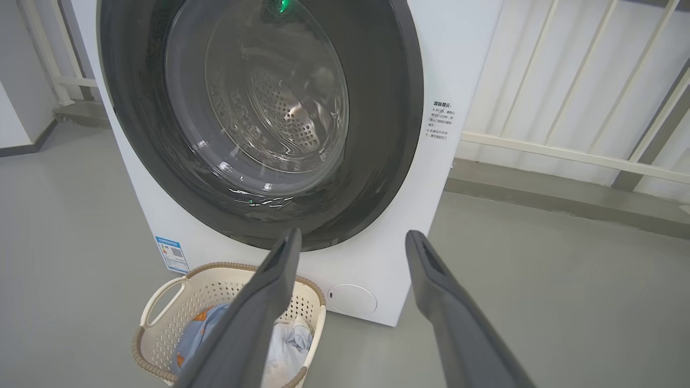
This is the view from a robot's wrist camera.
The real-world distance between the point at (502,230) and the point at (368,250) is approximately 0.706 metres.
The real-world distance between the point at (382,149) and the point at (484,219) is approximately 0.837 metres.
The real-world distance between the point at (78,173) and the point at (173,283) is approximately 0.964 metres.
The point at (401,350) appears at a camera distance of 0.552 metres.
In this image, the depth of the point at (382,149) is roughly 0.335 metres.
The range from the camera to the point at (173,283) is 0.478 metres.
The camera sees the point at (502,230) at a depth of 0.950 metres.
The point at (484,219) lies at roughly 1.003 metres from the camera.
